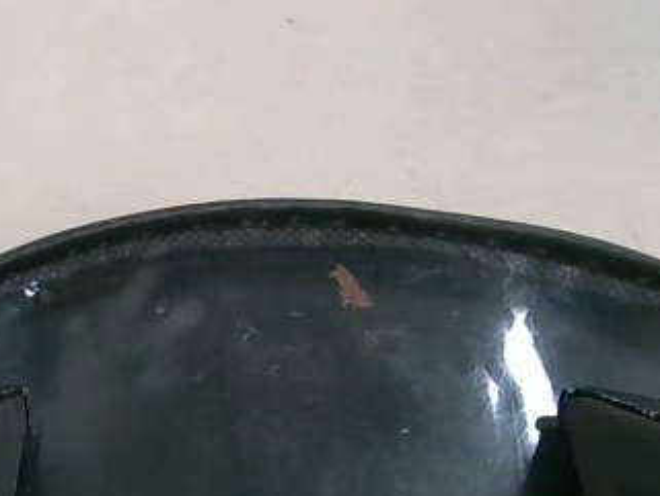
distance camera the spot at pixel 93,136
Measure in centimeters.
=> Somewhere near 14.5 cm.
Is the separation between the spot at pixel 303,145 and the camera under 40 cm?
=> Yes
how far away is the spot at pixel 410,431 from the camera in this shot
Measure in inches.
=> Maybe 4.0 in.
